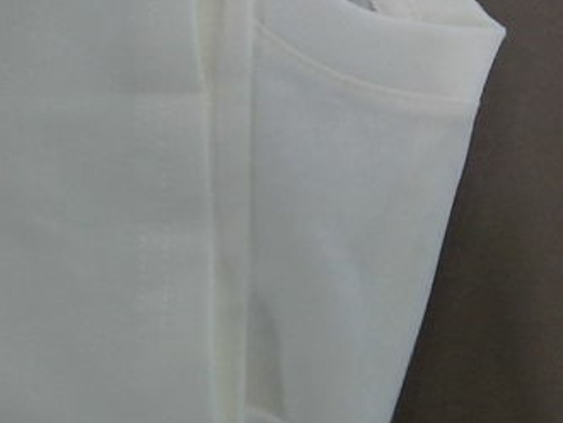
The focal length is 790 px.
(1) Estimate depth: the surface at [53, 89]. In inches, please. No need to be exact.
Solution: 9
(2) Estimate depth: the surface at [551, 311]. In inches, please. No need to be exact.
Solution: 9
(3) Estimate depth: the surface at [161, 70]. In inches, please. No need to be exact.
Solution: 9
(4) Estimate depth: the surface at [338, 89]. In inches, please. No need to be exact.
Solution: 9
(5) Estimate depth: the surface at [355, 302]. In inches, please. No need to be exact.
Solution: 9
